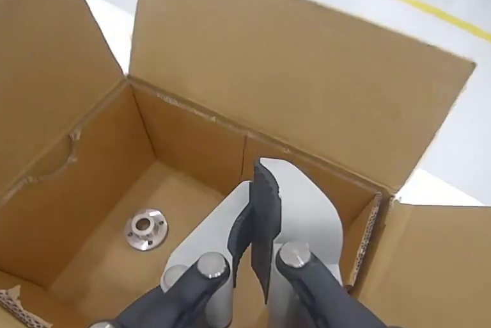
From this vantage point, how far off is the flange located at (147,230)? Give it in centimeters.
39.0 cm

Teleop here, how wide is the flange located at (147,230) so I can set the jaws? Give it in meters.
0.056 m

